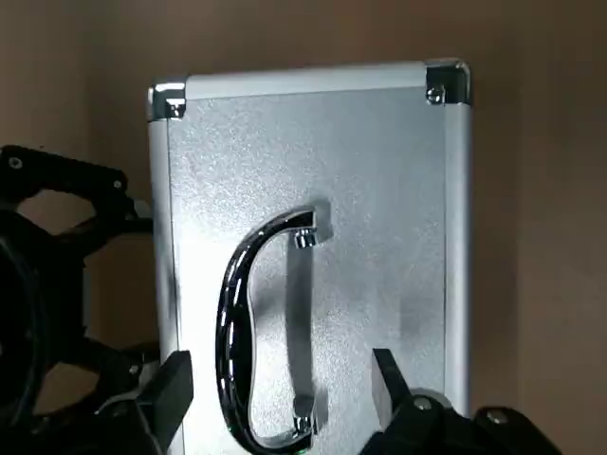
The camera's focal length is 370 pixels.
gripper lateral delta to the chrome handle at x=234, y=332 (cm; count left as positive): 2.0
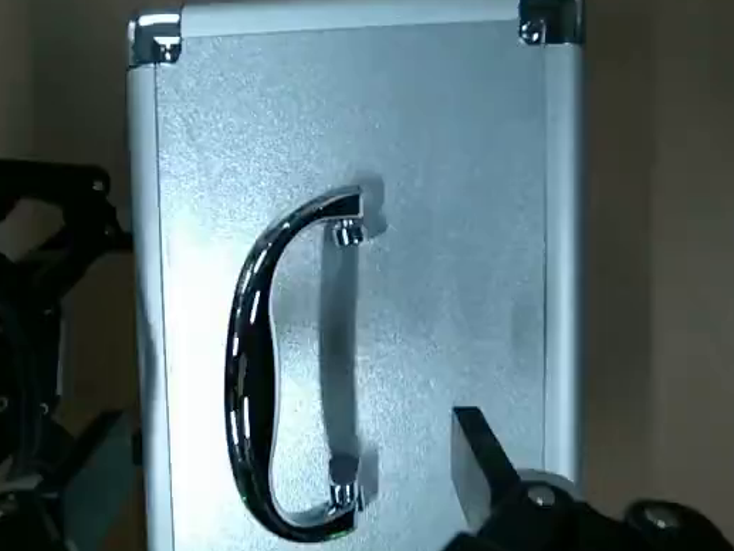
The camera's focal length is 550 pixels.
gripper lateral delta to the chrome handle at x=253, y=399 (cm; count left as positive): 1.2
